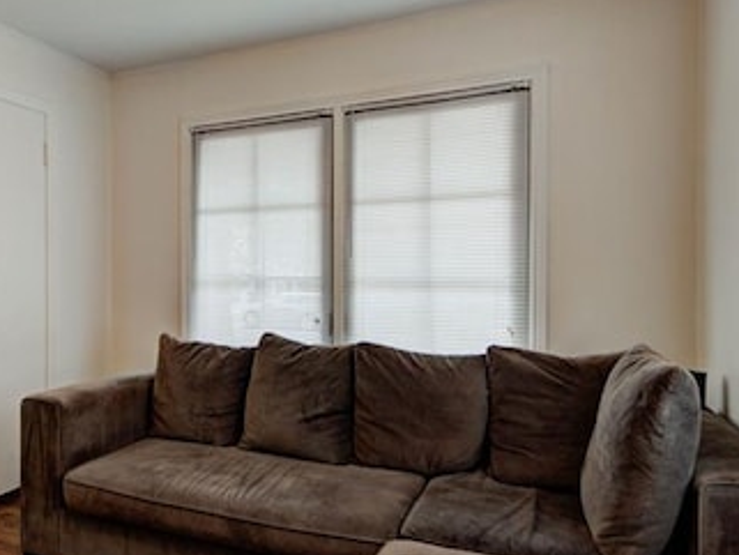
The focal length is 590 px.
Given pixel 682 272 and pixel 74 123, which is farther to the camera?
pixel 74 123

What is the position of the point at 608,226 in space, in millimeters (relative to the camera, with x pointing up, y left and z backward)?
(224, -1038, -2836)

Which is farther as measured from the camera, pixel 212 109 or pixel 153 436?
pixel 212 109

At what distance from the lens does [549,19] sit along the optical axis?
114 inches

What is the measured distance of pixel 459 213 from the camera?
302 cm

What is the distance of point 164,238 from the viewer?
3529 millimetres

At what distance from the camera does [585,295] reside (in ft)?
9.35

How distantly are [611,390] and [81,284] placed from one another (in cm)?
292

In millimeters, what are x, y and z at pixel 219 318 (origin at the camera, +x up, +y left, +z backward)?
(-249, 917, -3414)

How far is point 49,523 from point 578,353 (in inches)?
94.5

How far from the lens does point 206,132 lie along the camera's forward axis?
11.3 ft

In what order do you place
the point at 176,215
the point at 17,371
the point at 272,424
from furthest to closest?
1. the point at 176,215
2. the point at 17,371
3. the point at 272,424

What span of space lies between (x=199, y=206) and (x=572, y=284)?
2.09 m

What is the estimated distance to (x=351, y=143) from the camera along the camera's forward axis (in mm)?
3179

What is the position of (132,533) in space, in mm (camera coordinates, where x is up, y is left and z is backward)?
(-967, 906, -2089)

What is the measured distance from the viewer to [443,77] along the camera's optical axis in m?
3.03

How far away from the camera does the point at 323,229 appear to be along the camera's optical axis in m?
3.22

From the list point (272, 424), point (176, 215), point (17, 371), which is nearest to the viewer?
point (272, 424)

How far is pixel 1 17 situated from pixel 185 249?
1.54 m

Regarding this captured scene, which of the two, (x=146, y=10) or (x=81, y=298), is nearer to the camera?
(x=146, y=10)

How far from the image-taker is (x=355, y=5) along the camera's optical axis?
293 centimetres

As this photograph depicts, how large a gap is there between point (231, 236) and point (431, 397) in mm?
1628

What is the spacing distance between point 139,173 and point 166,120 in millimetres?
378
